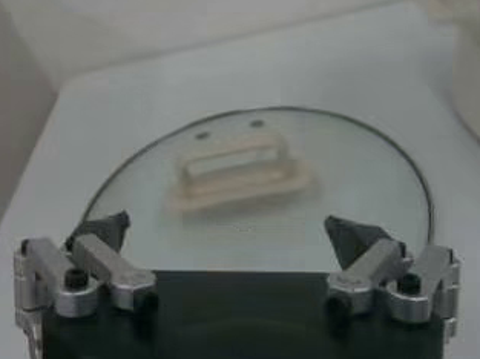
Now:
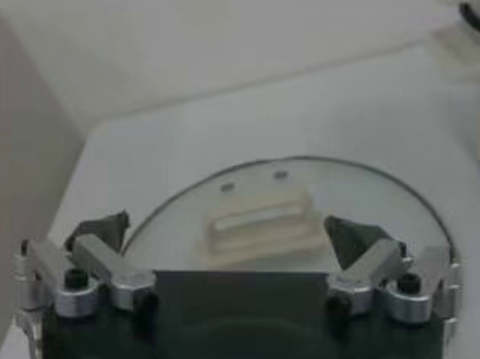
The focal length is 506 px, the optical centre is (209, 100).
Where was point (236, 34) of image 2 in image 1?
out of view
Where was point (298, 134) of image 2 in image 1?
[275, 86]
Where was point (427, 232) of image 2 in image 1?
[401, 178]
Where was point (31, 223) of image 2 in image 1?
[1, 171]
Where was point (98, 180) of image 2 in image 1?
[71, 130]
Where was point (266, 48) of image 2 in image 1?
[245, 1]
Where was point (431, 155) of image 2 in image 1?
[408, 106]
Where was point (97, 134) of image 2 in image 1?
[71, 86]
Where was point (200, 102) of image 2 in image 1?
[177, 55]
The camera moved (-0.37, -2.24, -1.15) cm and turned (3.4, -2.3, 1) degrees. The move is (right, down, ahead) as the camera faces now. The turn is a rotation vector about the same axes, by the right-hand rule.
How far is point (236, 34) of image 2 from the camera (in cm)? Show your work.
Match in image 1: out of view, so can't triangulate
Depth by eye ≈ 67.3 cm
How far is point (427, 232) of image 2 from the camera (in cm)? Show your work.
Match in image 1: (401, 178)
Lens distortion: small
With the camera's turn undone = (401, 178) rotated by (-3.4, 2.3, -1) degrees = (429, 207)
Disparity in y = 207 - 232 = -25 px
Pixels from centre = 207 - 100 = 107 px
Depth = (focal length × move down - pixels from centre × move ahead) / disparity = (506 × (-2.24) - 107 × (-1.15)) / (-25) = (-1133.44 - (-123.05)) / (-25) = -1010.39 / (-25) = 40.4 cm
